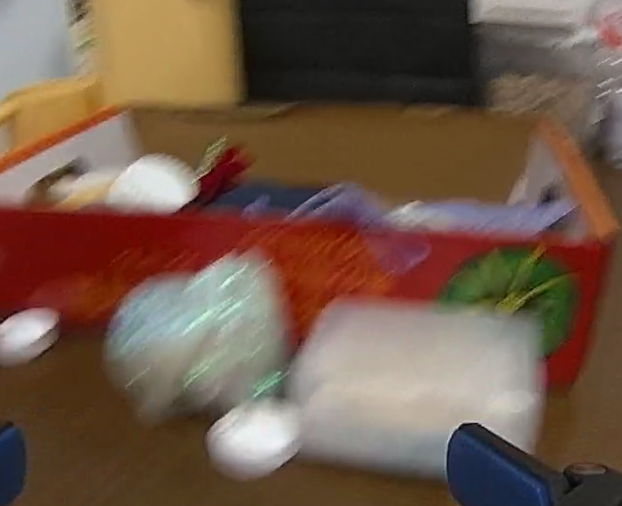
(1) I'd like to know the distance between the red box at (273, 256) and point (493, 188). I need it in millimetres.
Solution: 254 mm
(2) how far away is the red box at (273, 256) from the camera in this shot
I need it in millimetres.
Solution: 265 mm
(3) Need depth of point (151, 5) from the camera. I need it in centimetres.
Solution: 52.9 cm
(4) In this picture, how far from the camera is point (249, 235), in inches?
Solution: 10.4 in
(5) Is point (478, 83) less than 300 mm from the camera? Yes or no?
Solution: No
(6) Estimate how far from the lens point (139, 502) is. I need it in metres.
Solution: 0.209 m
